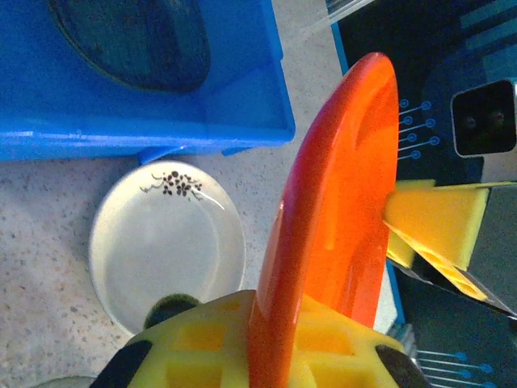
<question>Was the camera aimed too far right to have the plastic bin at pixel (56, 116) centred?</question>
<answer>yes</answer>
<question>If the plastic bin at pixel (56, 116) swapped spots with whatever lies at the centre of the frame, would the centre item head right or left?</question>
<answer>left</answer>
